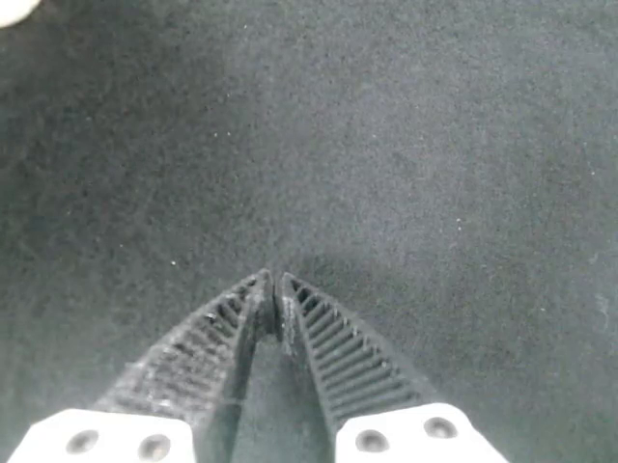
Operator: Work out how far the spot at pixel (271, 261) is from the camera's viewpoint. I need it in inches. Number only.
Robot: 5.4
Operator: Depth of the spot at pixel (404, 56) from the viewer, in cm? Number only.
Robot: 15.4
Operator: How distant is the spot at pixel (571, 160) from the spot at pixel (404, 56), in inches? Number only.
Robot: 2.7
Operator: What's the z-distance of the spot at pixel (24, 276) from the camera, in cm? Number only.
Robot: 12.8
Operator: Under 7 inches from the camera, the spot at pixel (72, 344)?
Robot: yep
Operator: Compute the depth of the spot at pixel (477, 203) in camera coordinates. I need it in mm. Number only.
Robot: 148
